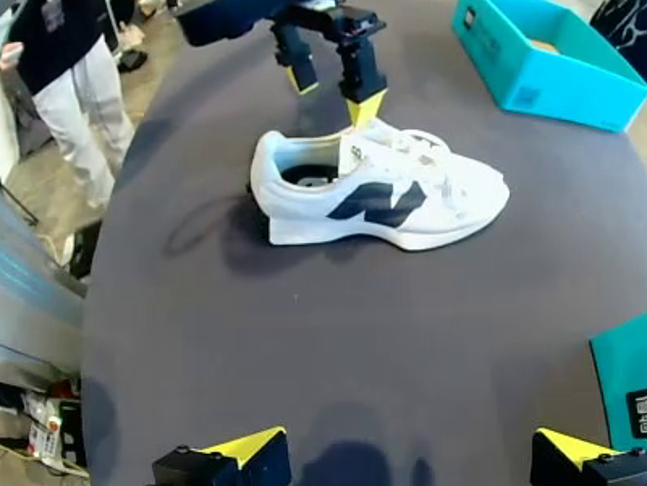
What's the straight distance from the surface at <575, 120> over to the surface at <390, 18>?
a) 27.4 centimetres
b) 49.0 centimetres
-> b
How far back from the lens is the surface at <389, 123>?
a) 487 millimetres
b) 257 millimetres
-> a
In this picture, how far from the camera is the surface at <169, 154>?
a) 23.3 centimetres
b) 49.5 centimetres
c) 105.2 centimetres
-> b
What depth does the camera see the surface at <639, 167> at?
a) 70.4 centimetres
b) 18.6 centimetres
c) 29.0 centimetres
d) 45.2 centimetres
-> d
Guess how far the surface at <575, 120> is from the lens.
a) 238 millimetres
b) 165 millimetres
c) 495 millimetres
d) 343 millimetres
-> c
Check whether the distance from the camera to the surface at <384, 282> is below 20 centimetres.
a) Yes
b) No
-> b
